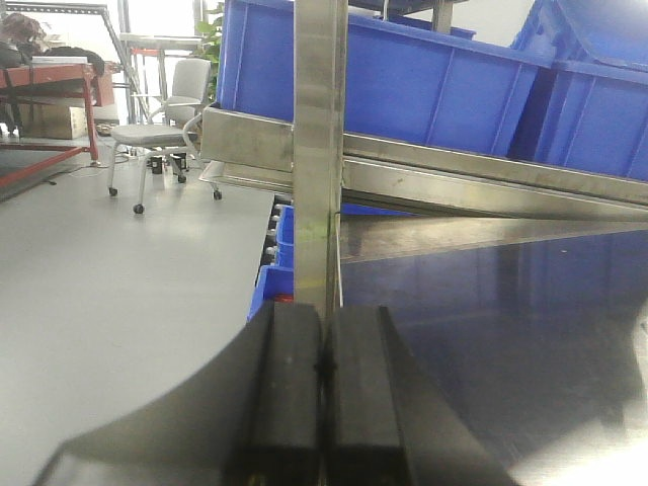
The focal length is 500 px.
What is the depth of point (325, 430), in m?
0.08
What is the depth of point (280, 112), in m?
0.72
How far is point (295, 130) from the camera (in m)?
0.63
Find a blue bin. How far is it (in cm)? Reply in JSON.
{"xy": [590, 124], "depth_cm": 72.7}
